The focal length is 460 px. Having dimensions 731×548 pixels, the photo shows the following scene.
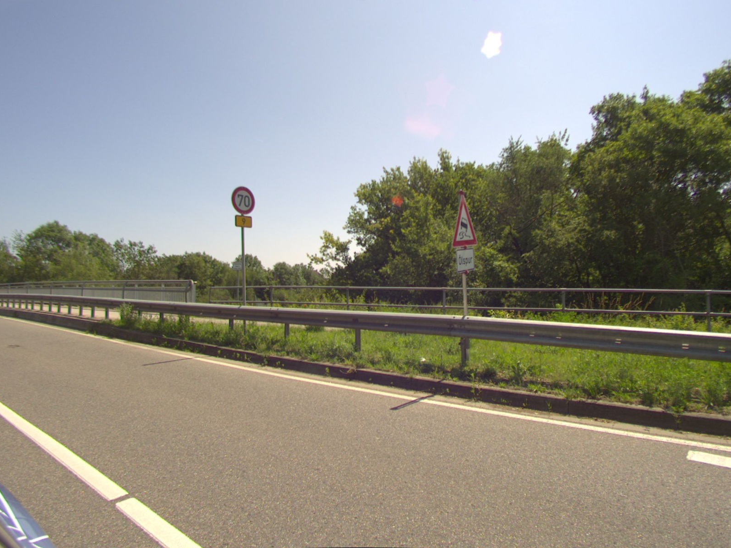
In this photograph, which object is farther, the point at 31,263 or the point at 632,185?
the point at 31,263

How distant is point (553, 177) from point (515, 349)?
1753 cm

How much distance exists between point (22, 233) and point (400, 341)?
6186cm

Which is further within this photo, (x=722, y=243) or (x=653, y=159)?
(x=653, y=159)

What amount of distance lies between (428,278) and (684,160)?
11.2 meters

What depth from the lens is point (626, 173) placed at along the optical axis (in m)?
20.0

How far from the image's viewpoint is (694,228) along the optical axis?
62.1ft

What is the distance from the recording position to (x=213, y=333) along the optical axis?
10118 millimetres

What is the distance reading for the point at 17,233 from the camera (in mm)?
53587

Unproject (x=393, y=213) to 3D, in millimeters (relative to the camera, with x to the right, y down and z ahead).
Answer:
(1684, -3599, 27807)

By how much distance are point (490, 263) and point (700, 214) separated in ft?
27.7

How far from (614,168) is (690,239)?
4.23 meters

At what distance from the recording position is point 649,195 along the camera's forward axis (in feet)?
56.9

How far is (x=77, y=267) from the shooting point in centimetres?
4943

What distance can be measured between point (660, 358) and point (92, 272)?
55912 millimetres

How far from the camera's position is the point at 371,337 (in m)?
9.28

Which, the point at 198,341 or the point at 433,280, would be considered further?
the point at 433,280

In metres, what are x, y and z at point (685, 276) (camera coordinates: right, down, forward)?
(11.31, 0.09, 16.18)

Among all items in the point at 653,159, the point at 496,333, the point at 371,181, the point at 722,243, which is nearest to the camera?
the point at 496,333

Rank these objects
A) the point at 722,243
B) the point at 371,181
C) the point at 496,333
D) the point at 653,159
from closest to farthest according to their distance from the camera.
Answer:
the point at 496,333, the point at 722,243, the point at 653,159, the point at 371,181

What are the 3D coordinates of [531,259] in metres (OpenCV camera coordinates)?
(8.42, -0.71, 23.12)

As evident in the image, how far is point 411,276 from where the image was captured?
72.4ft

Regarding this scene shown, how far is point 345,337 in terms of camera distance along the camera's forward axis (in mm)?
9431
